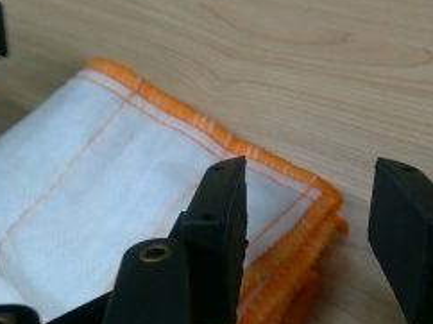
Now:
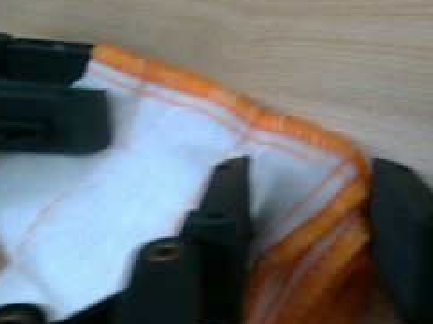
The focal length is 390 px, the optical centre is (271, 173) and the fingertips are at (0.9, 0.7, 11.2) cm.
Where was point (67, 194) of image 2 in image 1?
[49, 198]
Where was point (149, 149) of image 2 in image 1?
[133, 161]
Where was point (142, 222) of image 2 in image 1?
[126, 228]
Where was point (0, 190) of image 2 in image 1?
out of view
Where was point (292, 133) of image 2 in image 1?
[265, 161]
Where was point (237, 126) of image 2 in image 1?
[213, 149]
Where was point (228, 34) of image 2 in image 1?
[204, 71]
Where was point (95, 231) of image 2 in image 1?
[80, 234]
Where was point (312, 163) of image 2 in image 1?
[282, 188]
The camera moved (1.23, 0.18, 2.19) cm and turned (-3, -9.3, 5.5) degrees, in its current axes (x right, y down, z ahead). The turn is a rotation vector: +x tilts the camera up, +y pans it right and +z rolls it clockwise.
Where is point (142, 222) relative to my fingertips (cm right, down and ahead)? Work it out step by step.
Match in image 1: (126, 228)
Lens distortion: small
Corrected for the turn = (126, 228) rotated by (3, 9.3, -5.5) degrees = (200, 215)
Parallax in x = 200 - 142 = 58 px
Pixels from centre = 200 - 271 = -71 px
Depth = (focal length · move right - pixels from centre · move ahead) / parallax = (390 · 1.23 - (-71) · 2.19) / 58 = (479.7 - (-155.49)) / 58 = 635.19 / 58 = 11.0 cm
Right of the camera = (x - centre x) · depth / focal length = (142 - 271) · 11.0 / 390 = -3.6 cm
Down from the camera = (y - centre y) · depth / focal length = (222 - 173) · 11.0 / 390 = 1.4 cm
From the fingertips = (right, down, depth) - fingertips = (-3.6, 1.4, 11.0) - (0.9, 0.7, 11.2) = (-4.5, 0.7, -0.2) cm
Would the fingertips close on that exact spot? maybe
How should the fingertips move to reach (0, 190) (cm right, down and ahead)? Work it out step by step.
Match in image 1: out of view, so can't triangulate
Depth ≈ 15.6 cm
Right of the camera = (x - centre x) · depth / focal length = (0 - 271) · 15.6 / 390 = -10.8 cm
Down from the camera = (y - centre y) · depth / focal length = (190 - 173) · 15.6 / 390 = 0.7 cm
From the fingertips = (right, down, depth) - fingertips = (-10.8, 0.7, 15.6) - (0.9, 0.7, 11.2) = (-11.7, 0.0, 4.4) cm
Would the fingertips close on that exact spot? no
